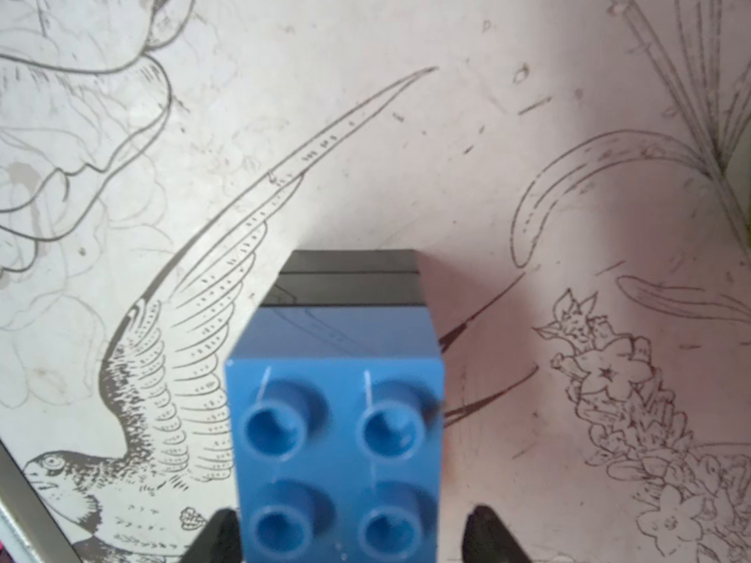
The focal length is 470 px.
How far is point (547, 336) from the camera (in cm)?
12.4
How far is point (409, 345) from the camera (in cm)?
7.0
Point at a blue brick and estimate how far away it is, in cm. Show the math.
Location: (333, 374)
Edges: (239, 499), (438, 499)
Span in the image = 438 - 239 = 199 px
Actual span: about 3.0 cm
Depth = focal length * actual span / span in the image = 470 * 3.0 / 199 = 7.1 cm
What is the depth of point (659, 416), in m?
0.129
